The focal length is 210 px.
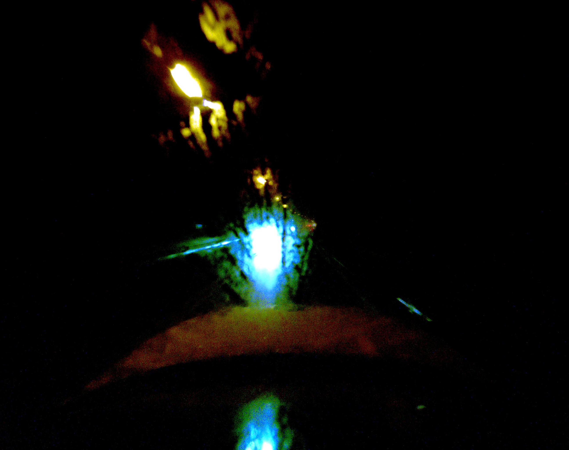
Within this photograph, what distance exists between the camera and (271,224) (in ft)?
83.1

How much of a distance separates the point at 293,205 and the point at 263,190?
20358mm

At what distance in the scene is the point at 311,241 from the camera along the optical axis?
20279mm

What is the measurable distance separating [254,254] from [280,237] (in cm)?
1451

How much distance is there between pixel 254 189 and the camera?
20572 millimetres

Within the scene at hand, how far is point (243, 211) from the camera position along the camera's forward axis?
28.4 meters

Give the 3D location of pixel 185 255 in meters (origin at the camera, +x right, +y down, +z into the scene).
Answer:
(-5.28, 1.62, 10.94)

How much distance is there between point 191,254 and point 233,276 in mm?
5968

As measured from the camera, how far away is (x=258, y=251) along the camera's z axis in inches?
483

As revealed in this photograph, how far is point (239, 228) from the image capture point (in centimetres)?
2671

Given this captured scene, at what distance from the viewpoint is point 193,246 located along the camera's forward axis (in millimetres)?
14527

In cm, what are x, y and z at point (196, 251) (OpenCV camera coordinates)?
(-529, 159, 1227)

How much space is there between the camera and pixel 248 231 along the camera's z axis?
100ft

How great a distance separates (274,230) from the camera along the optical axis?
25.3m

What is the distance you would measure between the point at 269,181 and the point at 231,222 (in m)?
8.98

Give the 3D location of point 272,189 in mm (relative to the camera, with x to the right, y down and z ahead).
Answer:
(-1605, -3282, 21026)
